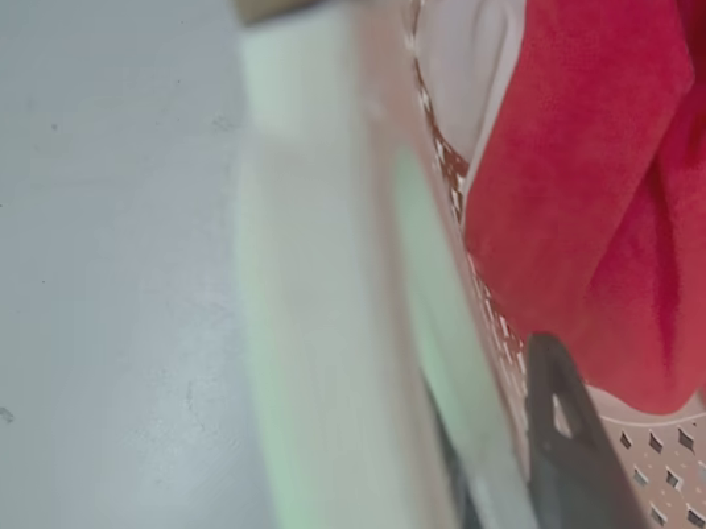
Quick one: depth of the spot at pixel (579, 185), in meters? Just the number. 0.167
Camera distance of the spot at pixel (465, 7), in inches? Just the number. 7.0
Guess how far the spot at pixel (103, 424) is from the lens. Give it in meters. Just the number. 0.494
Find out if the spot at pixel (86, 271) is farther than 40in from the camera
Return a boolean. false
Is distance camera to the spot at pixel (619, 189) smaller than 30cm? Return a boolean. true
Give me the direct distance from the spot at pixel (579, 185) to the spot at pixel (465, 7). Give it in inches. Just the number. 2.3
